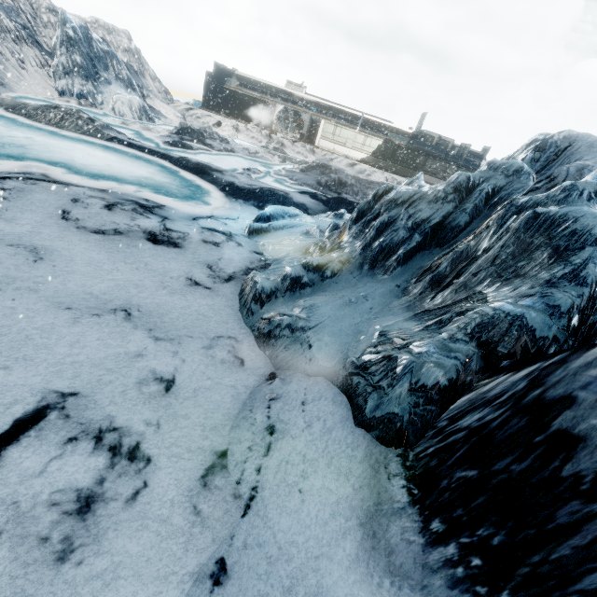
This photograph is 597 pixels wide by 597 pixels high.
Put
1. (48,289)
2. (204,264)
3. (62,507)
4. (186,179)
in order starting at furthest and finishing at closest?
(186,179)
(204,264)
(48,289)
(62,507)

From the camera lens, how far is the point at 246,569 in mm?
2895

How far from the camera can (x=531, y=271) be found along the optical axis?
3729 millimetres

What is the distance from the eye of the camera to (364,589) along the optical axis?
111 inches

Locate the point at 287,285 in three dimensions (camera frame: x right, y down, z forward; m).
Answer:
(-0.22, -0.26, 6.14)

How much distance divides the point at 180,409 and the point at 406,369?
122 inches

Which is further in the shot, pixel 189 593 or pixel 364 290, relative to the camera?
pixel 364 290

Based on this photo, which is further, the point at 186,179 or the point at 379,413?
the point at 186,179

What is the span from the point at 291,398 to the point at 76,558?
9.00 ft

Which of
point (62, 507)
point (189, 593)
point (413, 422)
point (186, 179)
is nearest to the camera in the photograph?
point (189, 593)

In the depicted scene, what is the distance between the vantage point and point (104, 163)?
1346cm

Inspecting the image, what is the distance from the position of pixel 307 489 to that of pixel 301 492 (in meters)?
0.08

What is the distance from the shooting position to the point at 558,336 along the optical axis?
3.22 metres

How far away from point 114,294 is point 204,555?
4800mm

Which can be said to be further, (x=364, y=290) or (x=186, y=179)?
(x=186, y=179)

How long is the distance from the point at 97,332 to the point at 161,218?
16.8ft

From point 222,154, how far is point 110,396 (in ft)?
70.1

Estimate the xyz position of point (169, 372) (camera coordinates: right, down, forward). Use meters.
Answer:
(-2.02, 1.16, 4.66)

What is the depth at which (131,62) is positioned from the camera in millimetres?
28266

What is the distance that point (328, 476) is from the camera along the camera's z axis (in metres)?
3.62

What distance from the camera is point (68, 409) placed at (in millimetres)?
3721

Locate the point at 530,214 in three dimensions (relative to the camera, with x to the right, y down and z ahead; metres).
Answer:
(3.07, -1.12, 3.95)

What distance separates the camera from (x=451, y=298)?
4434mm
